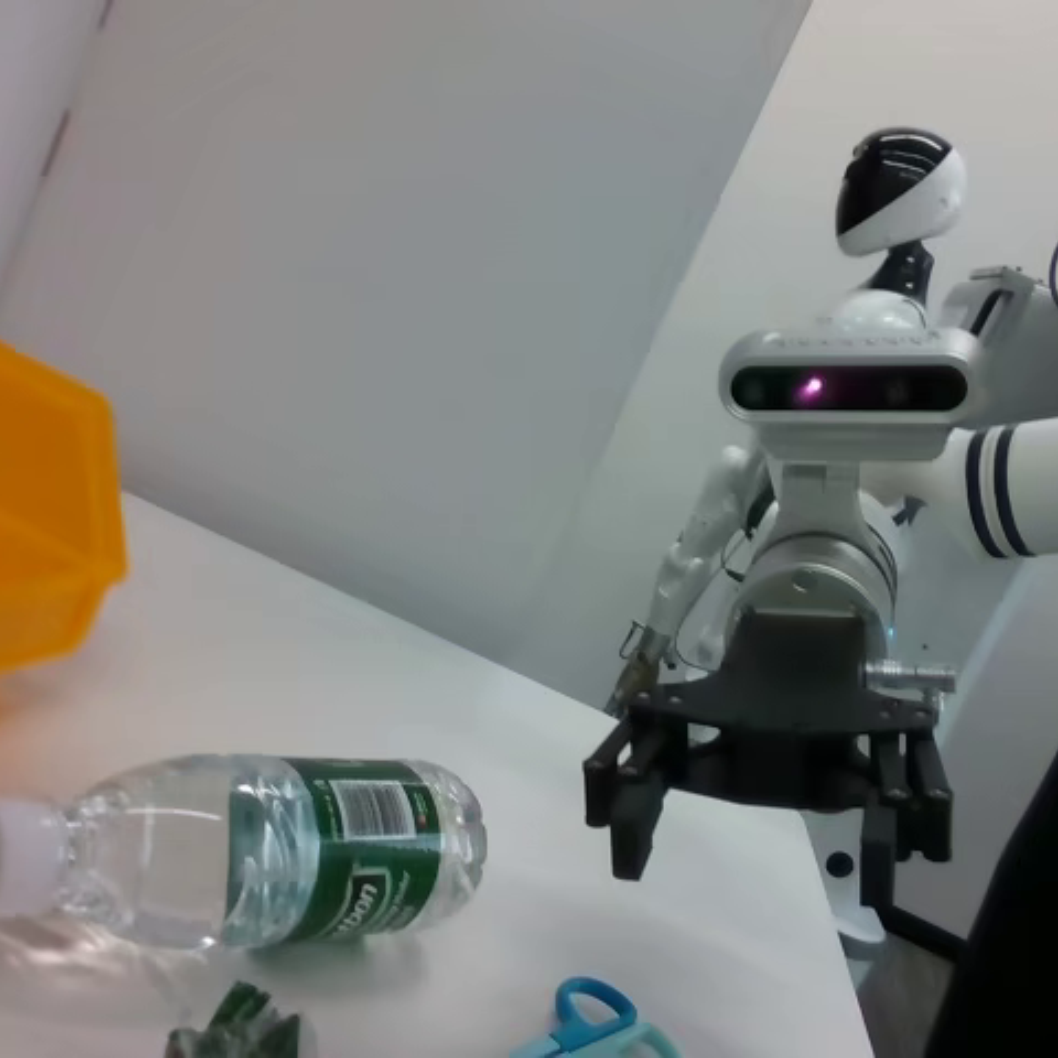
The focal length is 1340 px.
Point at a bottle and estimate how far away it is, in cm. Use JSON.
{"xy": [243, 849], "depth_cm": 41.1}
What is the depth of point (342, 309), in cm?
87.5
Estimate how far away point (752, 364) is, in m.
0.449
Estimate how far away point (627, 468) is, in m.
2.748
